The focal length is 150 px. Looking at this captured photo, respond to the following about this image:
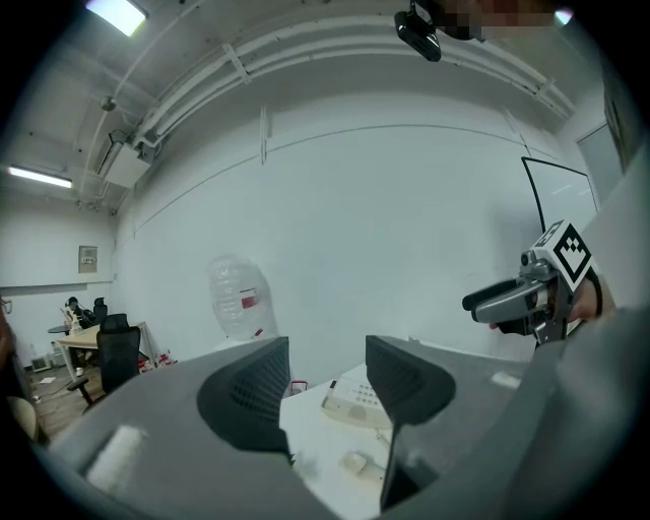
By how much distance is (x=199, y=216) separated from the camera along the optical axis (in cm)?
107.5

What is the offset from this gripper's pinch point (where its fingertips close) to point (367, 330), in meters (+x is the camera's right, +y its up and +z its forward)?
(0.227, -0.348, 0.728)

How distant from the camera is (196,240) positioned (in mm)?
1076

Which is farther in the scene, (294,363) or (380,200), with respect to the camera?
(294,363)

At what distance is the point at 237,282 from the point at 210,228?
2.153ft

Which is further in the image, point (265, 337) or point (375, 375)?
point (265, 337)

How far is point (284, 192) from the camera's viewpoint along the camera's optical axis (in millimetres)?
933

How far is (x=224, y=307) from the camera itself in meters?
0.710

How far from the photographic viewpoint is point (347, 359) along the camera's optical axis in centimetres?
85.5

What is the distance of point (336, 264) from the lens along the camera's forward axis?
873mm

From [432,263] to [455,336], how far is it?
1.650 ft

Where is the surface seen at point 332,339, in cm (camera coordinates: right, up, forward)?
(3.5, -47.3, 87.3)

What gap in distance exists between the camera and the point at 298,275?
0.912 m

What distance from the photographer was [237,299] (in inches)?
28.95

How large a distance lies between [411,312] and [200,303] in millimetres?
1580

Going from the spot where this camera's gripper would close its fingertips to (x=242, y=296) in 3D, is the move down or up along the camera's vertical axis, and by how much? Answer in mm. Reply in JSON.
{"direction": "down", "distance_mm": 130}

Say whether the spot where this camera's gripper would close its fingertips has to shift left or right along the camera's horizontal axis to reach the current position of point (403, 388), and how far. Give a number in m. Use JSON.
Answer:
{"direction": "right", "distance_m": 0.028}

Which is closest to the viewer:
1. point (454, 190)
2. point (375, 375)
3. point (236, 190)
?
point (375, 375)

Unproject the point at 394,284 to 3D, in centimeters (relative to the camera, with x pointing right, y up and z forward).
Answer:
(38.0, -12.9, 81.5)

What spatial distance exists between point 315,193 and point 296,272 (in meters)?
0.502

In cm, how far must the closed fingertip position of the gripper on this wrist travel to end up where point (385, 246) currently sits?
79.7

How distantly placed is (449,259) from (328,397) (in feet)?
2.992

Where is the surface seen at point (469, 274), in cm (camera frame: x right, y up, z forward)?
(86.5, -7.8, 73.1)

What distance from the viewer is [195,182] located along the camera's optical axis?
1103 millimetres

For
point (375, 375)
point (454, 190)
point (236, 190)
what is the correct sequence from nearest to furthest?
point (375, 375)
point (454, 190)
point (236, 190)

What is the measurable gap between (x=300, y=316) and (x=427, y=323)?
0.766 metres

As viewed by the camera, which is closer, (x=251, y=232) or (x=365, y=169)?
(x=365, y=169)
